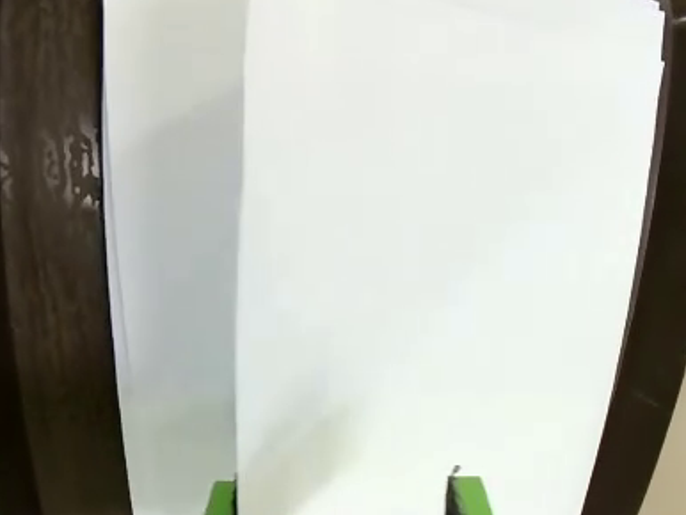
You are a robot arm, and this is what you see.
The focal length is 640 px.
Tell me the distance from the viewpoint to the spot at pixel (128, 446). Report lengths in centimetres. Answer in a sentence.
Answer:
In this image, the depth of the spot at pixel (128, 446) is roughly 15.6 centimetres.
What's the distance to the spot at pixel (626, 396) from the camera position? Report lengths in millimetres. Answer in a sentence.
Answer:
The spot at pixel (626, 396) lies at roughly 282 millimetres from the camera.
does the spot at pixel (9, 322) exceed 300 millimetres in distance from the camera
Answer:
no
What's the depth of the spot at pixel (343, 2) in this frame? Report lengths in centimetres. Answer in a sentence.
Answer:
The spot at pixel (343, 2) has a depth from the camera of 15.6 centimetres.
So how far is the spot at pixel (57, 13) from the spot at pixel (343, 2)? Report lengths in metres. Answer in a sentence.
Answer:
The spot at pixel (57, 13) and the spot at pixel (343, 2) are 0.071 metres apart.
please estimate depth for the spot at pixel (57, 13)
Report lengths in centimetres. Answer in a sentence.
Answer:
The depth of the spot at pixel (57, 13) is 12.1 centimetres.
